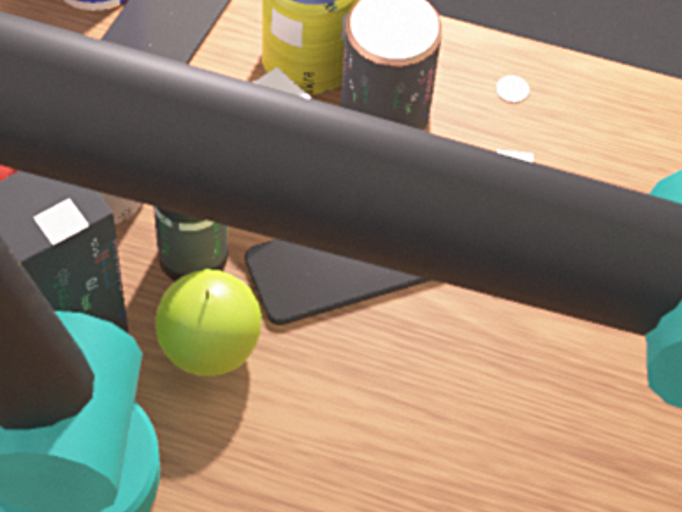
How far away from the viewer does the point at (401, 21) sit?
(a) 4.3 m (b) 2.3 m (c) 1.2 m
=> (c) 1.2 m
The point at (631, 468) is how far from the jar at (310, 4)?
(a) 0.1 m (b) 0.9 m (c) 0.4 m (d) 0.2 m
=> (c) 0.4 m
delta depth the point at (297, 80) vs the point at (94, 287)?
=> 0.2 m.
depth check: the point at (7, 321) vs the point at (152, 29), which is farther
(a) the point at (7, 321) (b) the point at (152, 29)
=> (b) the point at (152, 29)
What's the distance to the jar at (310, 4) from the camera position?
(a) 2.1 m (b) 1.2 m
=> (b) 1.2 m
